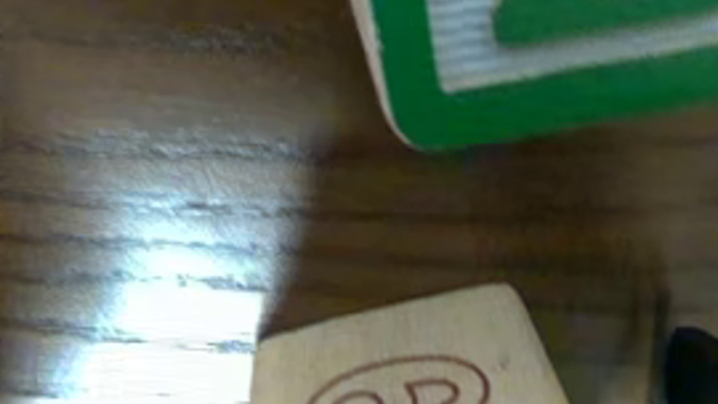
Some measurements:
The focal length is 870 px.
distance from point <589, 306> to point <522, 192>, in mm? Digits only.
17

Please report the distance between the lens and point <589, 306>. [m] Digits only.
0.099

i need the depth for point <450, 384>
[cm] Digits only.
8.3

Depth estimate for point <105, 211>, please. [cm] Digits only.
9.0

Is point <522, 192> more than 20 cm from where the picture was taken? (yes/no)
No

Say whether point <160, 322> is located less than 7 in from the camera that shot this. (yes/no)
Yes

